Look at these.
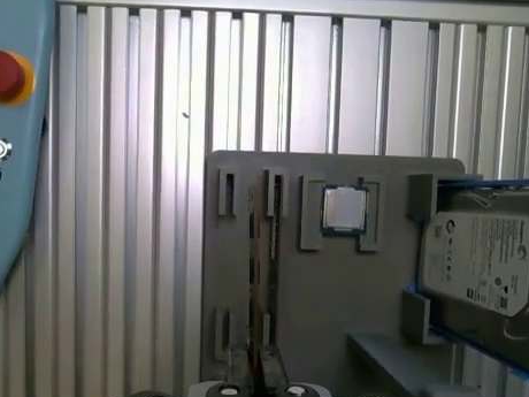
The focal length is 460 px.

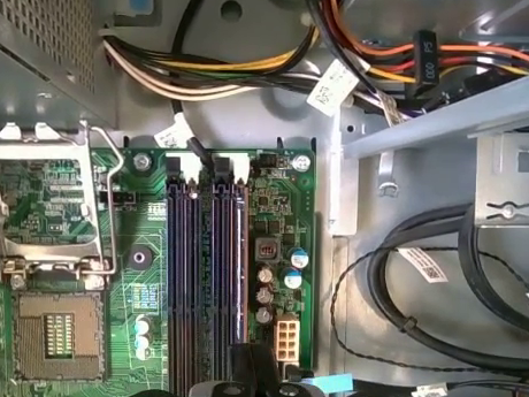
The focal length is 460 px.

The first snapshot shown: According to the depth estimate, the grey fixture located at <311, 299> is 0.361 m from the camera.
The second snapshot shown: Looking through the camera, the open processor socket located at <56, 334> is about 0.210 m away.
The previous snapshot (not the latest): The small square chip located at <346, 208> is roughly 0.032 m across.
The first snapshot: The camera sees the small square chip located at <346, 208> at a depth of 0.346 m.
